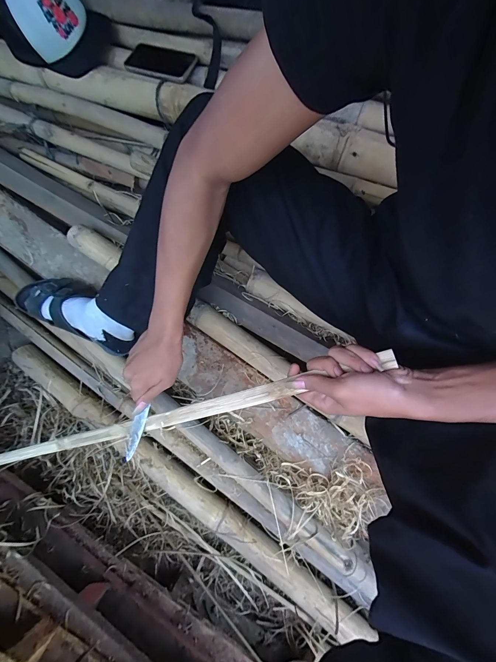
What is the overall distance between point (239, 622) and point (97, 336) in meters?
0.722

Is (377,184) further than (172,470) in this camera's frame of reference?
No

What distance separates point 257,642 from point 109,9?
1485mm

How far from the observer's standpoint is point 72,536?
24.27 inches

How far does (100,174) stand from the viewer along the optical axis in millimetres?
759

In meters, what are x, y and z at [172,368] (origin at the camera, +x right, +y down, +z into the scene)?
(-0.113, 0.057, 0.426)

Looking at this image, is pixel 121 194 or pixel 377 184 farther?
pixel 121 194

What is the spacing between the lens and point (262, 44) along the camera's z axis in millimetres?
216

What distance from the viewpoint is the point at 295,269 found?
475mm

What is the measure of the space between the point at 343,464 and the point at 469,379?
33.8 cm

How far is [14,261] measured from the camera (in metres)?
0.697

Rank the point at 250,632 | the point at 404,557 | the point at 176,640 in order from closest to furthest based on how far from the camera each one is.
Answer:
the point at 404,557 < the point at 176,640 < the point at 250,632

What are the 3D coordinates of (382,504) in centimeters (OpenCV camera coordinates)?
(26.1, 33.7, 52.8)

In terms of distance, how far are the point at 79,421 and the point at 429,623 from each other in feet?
2.657

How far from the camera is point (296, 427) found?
1.842ft

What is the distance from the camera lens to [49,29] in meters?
0.653

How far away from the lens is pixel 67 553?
1.946 feet

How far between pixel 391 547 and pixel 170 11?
0.989 m

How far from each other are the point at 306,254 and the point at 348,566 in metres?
0.544

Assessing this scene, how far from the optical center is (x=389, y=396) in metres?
0.271

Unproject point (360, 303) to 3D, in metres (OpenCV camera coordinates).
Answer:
(0.185, -0.043, 0.454)

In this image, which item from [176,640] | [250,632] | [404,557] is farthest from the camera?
[250,632]

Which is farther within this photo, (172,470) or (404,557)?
(172,470)
